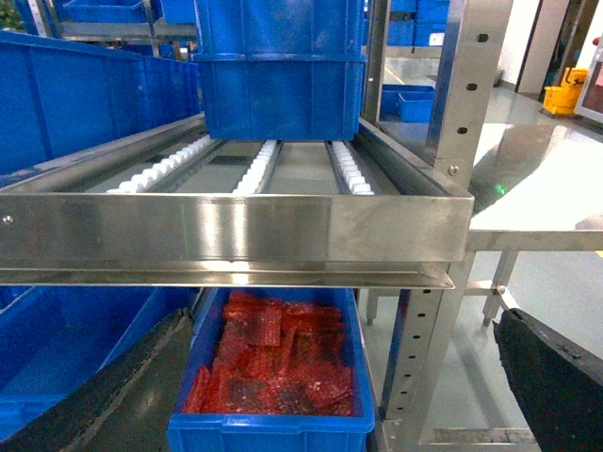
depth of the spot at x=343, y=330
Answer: That's 921 mm.
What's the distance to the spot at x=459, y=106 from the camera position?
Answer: It's about 428 mm away.
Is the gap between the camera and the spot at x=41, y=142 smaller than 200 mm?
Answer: no
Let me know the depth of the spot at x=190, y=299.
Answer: Close to 1132 mm.
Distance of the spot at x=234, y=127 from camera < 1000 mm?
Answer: yes
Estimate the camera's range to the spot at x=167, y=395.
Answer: 86 mm from the camera.
